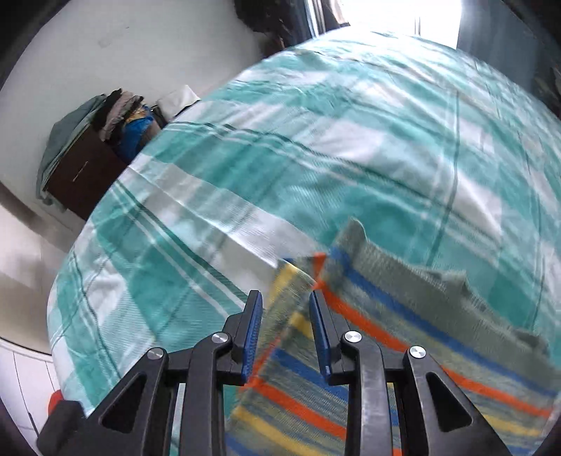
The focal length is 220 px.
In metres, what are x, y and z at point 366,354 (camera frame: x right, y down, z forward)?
(0.031, 0.042, 0.069)

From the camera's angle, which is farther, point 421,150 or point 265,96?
point 265,96

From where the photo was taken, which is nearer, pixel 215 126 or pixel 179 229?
pixel 179 229

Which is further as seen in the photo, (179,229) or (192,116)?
(192,116)

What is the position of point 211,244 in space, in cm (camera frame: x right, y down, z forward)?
(-6.4, 0.3, 18.8)

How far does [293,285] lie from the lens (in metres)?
0.157

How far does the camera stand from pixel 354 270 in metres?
0.156

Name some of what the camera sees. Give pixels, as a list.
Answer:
- dark cabinet (91,168)

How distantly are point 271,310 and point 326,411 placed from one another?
86 mm

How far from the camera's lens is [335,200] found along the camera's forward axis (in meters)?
0.185

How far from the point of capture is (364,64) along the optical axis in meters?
0.326

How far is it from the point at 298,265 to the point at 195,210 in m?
0.125

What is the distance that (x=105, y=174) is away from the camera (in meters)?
0.836

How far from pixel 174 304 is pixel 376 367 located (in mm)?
172

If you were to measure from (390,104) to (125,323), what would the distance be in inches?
17.38

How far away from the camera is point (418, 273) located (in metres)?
0.139

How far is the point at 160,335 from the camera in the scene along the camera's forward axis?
16.2 centimetres

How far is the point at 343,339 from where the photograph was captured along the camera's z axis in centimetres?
7.8
